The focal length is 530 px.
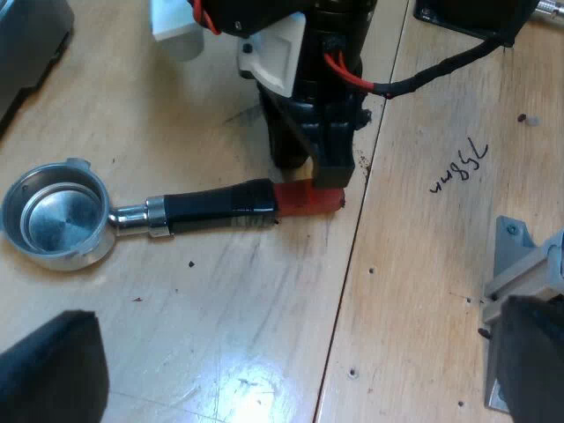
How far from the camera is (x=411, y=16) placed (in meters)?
0.485

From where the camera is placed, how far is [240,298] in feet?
1.126

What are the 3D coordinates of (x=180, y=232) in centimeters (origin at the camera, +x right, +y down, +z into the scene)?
(-7.1, 0.5, 35.1)

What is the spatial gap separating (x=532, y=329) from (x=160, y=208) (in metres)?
0.269

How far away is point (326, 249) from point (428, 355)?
0.312 ft

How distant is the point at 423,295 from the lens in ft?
1.192

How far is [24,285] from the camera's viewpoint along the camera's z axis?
1.067ft

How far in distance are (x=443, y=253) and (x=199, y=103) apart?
8.34 inches

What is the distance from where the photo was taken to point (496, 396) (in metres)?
0.336

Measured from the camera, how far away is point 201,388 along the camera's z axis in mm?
315

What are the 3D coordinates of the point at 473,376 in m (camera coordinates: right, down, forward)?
(0.118, 0.097, 0.344)

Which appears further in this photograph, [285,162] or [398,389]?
[285,162]

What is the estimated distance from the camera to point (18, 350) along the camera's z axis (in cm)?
9.7

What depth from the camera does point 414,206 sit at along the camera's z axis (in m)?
0.394

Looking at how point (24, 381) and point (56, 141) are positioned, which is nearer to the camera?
point (24, 381)

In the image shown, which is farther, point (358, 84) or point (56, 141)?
point (56, 141)

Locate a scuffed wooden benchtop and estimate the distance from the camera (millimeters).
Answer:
[265,344], 333 millimeters

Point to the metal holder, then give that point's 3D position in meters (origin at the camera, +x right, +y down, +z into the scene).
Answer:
[132,217], at (-0.098, -0.005, 0.336)

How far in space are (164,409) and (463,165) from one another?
0.280 m
